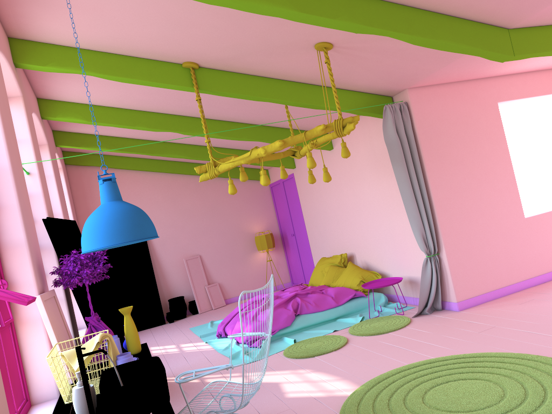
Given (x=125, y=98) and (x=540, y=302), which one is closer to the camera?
(x=540, y=302)

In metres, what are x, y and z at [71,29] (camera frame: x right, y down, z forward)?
(-2.06, -1.84, 4.82)

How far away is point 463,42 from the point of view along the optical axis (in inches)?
172

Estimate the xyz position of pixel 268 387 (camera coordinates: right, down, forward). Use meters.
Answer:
(-0.08, 1.78, 4.84)

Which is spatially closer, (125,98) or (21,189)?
(21,189)

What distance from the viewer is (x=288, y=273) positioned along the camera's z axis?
11.8 metres

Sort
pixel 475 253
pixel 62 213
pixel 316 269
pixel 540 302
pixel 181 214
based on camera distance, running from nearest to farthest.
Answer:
pixel 540 302, pixel 475 253, pixel 62 213, pixel 316 269, pixel 181 214

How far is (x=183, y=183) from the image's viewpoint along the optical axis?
11153 mm

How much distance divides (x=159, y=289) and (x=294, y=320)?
4.81 meters

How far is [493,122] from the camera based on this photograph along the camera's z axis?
657 centimetres

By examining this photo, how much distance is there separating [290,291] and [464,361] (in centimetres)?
402

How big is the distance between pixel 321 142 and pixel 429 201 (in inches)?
71.6

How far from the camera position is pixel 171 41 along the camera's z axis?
5.02m

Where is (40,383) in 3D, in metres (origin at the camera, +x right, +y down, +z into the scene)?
(-1.72, 1.25, 3.49)

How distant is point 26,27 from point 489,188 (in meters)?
5.83

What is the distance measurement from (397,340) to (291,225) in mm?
5729

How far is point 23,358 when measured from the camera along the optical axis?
3469mm

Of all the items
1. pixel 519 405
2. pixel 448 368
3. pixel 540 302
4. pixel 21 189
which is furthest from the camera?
pixel 540 302

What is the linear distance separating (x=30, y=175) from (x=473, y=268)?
546 centimetres

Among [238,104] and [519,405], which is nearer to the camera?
[519,405]

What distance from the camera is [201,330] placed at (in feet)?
28.6

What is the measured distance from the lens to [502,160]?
6.55 metres

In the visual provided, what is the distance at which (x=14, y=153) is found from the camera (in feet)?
12.5
